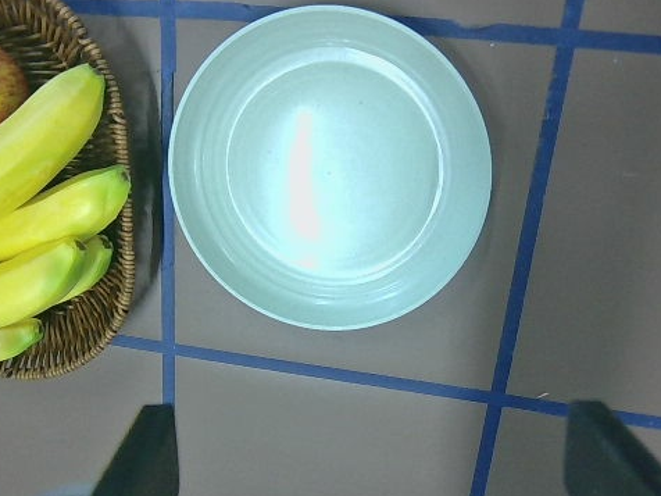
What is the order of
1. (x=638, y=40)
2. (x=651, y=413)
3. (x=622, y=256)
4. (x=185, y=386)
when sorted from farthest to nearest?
(x=185, y=386)
(x=651, y=413)
(x=622, y=256)
(x=638, y=40)

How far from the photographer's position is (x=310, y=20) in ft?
1.208

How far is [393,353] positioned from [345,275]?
69 mm

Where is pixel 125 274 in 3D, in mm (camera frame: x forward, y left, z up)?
(417, 132, -17)

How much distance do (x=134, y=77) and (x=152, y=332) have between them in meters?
0.181

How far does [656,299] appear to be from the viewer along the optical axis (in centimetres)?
40.7

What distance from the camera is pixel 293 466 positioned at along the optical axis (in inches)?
19.31

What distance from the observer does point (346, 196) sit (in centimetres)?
41.0

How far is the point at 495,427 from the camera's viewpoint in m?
0.453

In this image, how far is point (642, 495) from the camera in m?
0.108

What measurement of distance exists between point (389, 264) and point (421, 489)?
0.598ft

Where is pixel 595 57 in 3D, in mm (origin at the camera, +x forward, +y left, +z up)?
(370, -150, 108)

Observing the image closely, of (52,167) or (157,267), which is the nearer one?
(52,167)

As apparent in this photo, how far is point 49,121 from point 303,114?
0.145 meters

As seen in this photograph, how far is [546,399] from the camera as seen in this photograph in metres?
0.440

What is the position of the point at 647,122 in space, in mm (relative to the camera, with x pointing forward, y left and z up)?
(376, -182, 72)

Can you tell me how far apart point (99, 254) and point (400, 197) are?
19.1cm

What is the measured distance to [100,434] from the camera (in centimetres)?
51.1

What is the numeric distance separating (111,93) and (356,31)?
14.7cm

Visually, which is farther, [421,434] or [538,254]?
[421,434]

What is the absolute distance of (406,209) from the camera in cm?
40.6

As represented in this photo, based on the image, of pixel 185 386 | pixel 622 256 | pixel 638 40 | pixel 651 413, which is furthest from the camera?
pixel 185 386

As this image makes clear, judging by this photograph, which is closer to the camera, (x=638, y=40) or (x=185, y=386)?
(x=638, y=40)
